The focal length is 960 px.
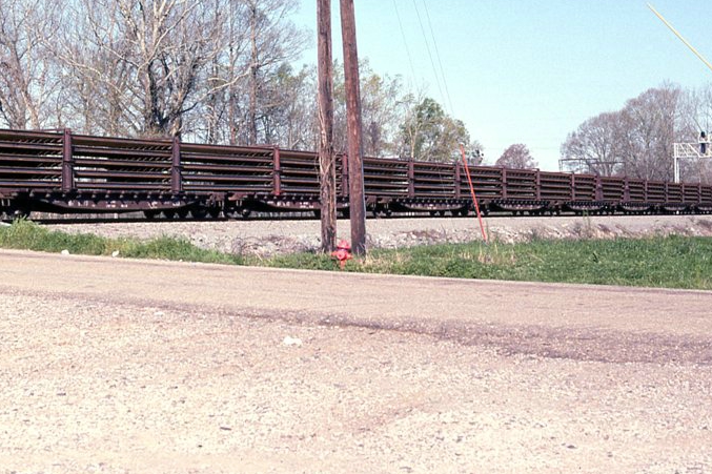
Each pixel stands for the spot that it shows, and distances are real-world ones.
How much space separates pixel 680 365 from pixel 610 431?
1.64 meters

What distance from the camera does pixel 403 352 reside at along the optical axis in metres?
6.59

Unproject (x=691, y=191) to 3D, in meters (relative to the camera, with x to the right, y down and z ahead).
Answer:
(20.53, -2.81, 60.35)

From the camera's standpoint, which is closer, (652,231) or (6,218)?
(6,218)

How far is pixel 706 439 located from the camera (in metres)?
4.65

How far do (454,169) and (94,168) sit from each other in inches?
634

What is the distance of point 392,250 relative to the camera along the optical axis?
16936 millimetres

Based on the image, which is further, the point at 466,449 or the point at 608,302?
the point at 608,302

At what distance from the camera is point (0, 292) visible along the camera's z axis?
896cm

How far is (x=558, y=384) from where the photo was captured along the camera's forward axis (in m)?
5.73

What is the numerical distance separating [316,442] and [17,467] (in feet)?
4.54

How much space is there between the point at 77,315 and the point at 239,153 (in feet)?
53.7

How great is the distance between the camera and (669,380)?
19.0 ft

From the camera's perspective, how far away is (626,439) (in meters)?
4.65

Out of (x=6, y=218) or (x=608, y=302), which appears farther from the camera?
(x=6, y=218)

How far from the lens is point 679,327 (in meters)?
7.59

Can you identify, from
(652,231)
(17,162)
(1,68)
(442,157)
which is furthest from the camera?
(442,157)

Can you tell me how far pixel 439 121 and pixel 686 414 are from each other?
248 ft

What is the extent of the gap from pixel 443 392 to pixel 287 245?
1451 cm

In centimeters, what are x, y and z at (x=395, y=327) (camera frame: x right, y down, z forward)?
(31, 70, 751)

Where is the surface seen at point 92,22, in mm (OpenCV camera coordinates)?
(-11914, -9688, 42319)

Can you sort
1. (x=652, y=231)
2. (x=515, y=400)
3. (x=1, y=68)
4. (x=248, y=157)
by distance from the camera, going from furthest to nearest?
1. (x=1, y=68)
2. (x=652, y=231)
3. (x=248, y=157)
4. (x=515, y=400)

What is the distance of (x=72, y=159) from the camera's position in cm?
2004
